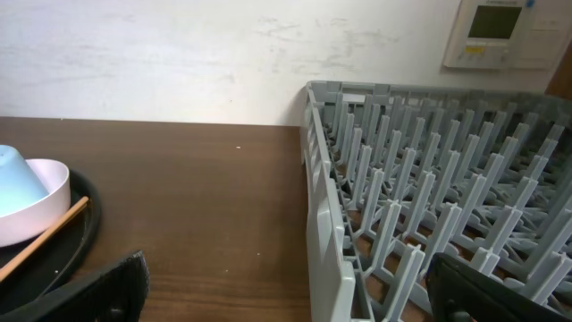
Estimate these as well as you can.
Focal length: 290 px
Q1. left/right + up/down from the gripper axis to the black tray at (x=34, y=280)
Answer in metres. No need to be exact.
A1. 0.24 metres to the left, then 0.15 metres down.

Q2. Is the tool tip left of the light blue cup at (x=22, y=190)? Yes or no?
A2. No.

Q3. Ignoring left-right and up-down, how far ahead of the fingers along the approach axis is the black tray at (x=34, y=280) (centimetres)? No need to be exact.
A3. 13 centimetres.

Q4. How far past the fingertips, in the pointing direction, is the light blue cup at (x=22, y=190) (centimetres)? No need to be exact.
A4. 19 centimetres.

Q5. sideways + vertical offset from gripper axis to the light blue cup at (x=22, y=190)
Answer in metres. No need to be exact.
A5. 0.28 metres to the left, then 0.09 metres down.

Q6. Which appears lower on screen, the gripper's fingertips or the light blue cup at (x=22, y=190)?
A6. The gripper's fingertips.

